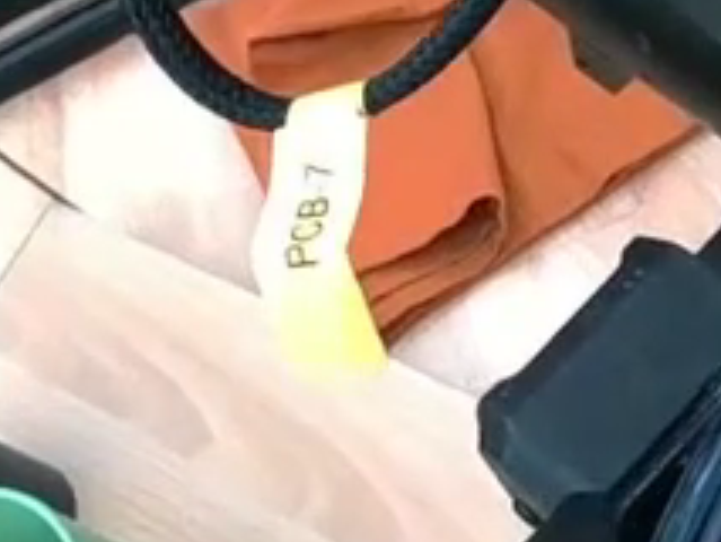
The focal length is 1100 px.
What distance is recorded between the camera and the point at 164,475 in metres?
0.456

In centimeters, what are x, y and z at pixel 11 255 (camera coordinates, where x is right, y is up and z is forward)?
(-17.4, 0.6, 60.1)

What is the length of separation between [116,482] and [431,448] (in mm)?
137

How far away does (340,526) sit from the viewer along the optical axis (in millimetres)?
414

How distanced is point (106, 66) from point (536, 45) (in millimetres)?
249

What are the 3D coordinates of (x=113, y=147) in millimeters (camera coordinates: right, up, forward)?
(-126, 63, 613)

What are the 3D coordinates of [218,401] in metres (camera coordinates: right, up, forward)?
(-0.056, -0.054, 0.460)

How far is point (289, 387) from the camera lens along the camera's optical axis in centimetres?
44.8

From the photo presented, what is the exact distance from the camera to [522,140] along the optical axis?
508 millimetres

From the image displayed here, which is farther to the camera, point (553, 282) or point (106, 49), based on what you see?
point (106, 49)

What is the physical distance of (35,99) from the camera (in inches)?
25.88

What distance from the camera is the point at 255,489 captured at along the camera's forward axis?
0.436 metres

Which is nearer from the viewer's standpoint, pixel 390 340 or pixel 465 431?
pixel 465 431

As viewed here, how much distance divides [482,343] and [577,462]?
350mm

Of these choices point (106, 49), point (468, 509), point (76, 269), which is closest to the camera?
point (468, 509)

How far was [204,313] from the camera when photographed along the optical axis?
0.482 m

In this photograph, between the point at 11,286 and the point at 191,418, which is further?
the point at 11,286

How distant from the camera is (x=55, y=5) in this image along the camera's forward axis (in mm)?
686

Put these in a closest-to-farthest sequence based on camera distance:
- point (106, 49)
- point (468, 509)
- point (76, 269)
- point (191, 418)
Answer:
point (468, 509)
point (191, 418)
point (76, 269)
point (106, 49)

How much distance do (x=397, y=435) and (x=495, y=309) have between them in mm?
87

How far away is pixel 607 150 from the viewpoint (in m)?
0.488

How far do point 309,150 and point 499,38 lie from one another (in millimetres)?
412

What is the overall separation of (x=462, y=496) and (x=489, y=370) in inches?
3.20
